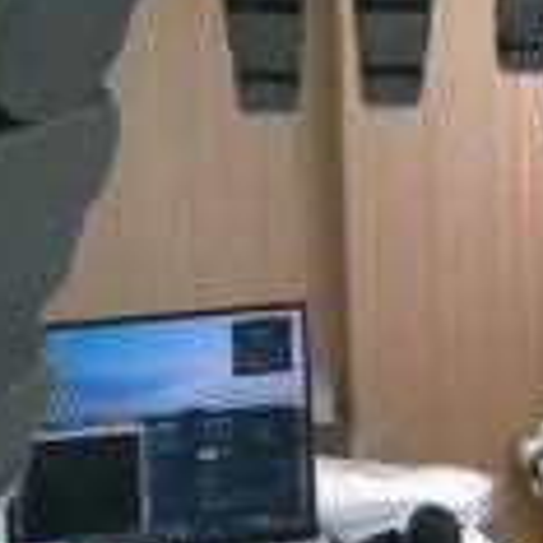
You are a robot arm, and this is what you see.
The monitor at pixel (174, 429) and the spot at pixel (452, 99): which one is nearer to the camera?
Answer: Pretty sure it's the monitor at pixel (174, 429).
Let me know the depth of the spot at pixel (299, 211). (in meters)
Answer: The spot at pixel (299, 211) sits about 2.955 m away.
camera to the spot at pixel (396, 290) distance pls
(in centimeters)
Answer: Close to 275.5 cm.
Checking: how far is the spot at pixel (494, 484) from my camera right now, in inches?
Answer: It's about 51.9 in away.
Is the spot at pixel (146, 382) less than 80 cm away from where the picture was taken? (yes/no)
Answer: no
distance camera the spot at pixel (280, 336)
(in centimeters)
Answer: 118.3 cm from the camera.
